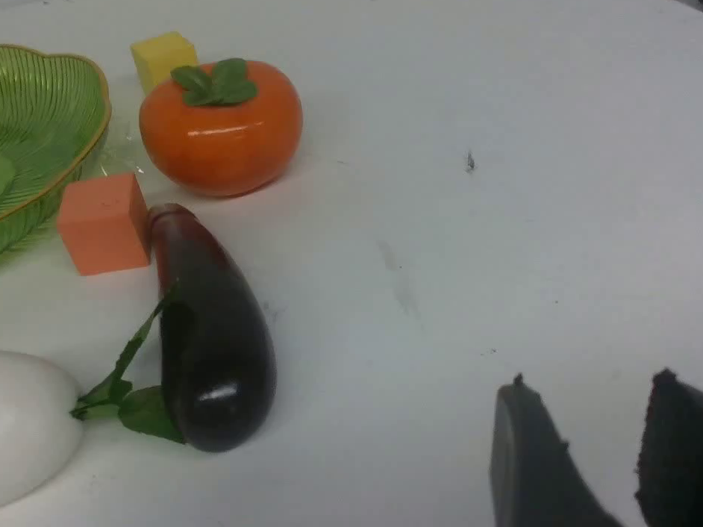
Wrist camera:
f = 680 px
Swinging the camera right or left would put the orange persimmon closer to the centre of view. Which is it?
left

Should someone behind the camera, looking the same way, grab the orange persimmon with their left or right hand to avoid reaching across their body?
left

